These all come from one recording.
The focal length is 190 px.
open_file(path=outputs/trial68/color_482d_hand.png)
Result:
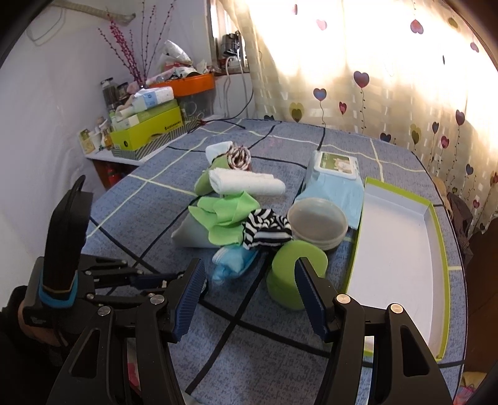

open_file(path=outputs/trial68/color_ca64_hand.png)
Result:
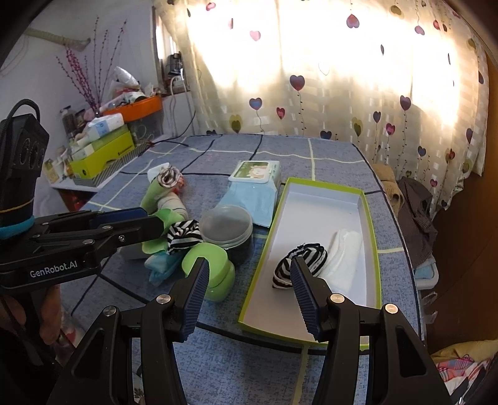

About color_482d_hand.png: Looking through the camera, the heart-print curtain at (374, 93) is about 47.0 cm away.
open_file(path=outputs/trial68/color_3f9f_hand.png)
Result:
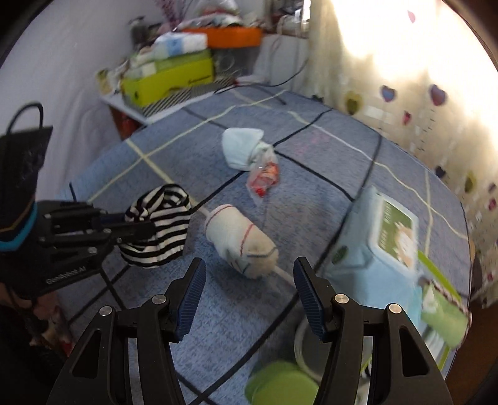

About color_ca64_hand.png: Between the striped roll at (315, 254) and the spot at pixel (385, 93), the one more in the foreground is the striped roll at (315, 254).
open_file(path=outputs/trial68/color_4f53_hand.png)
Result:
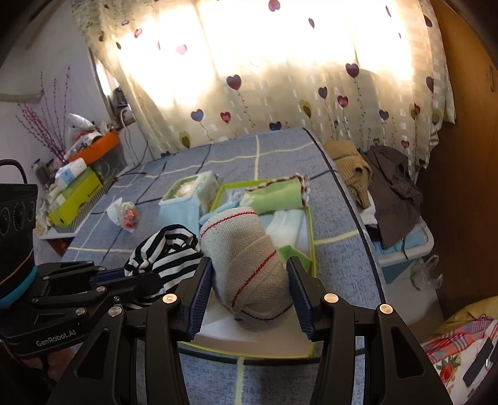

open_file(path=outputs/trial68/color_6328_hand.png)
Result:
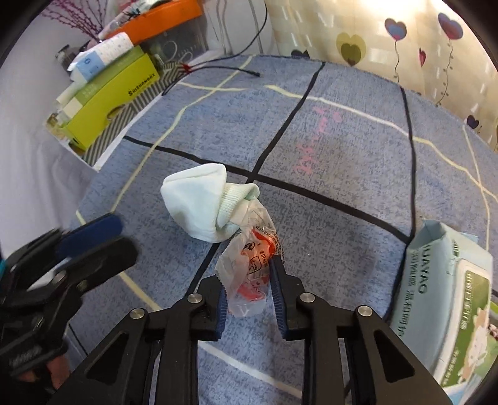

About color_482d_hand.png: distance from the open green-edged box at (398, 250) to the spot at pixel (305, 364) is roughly 20.7 cm
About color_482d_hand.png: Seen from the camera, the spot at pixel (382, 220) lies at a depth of 26.0 cm.
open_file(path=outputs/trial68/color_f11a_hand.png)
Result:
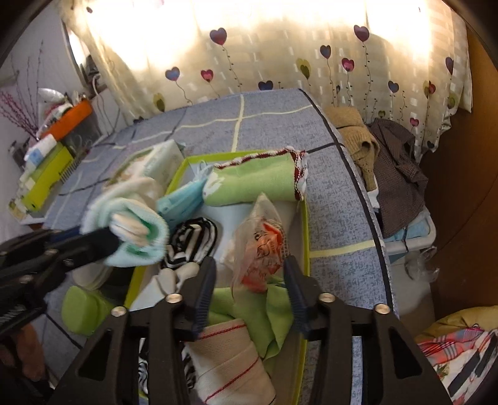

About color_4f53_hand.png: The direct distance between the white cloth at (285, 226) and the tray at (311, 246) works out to 5.4 cm.
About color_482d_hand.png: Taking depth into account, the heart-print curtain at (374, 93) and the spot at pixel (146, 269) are 80.0 cm apart.
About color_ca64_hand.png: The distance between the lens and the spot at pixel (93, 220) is 13.3 cm.
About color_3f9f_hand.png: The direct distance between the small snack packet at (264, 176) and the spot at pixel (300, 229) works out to 7.9 cm.
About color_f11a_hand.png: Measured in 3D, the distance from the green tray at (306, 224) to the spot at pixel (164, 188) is 17.0 cm.
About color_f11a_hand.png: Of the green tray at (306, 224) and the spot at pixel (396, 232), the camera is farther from the spot at pixel (396, 232).
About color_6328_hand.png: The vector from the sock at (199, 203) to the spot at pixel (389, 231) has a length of 16.0 cm.
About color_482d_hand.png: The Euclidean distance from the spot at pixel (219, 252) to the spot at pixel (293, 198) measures 17.4 cm.
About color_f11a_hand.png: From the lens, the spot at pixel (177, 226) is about 18.7 cm away.
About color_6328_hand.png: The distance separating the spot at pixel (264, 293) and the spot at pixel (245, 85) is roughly 29.9 cm.
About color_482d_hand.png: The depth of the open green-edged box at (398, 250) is 21.5 cm.
